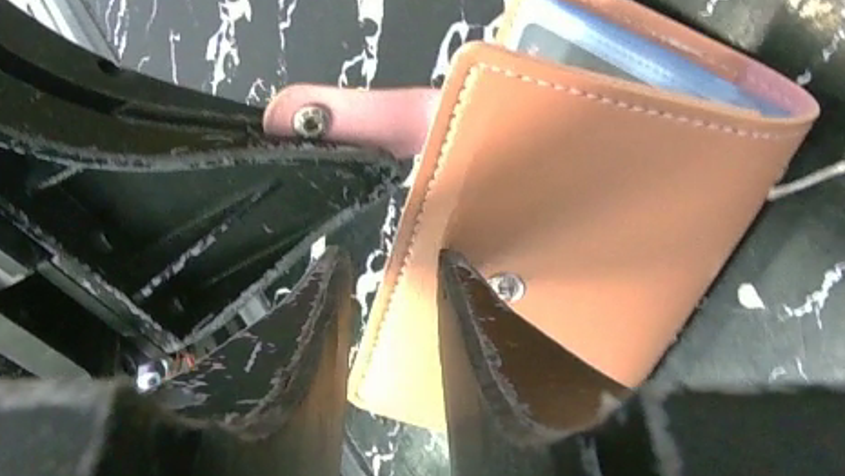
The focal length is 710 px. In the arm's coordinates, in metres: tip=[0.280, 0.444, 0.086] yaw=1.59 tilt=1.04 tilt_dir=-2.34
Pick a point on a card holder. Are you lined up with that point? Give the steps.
Card holder: at (602, 195)
Where the gripper would land if lowered vertically: (409, 265)
Gap right in the image ≈ 0.027 m
Gap up in the image ≈ 0.016 m
Image right, in the arm's axes = (cos(yaw), sin(yaw)) = (cos(1.59), sin(1.59)) = (-0.019, 1.000)
Image up, in the arm's axes = (-sin(yaw), cos(yaw)) = (-1.000, -0.019)
Move = gap right · image right + gap up · image up = 0.027 · (-0.019, 1.000) + 0.016 · (-1.000, -0.019) = (-0.017, 0.027) m
Target = tip + move = (0.280, 0.444) + (-0.017, 0.027) = (0.263, 0.471) m
Length of the move = √((-0.017)² + 0.027²) = 0.032 m
Lined up (within 0.02 m)? 0.032 ≥ 0.02, so no
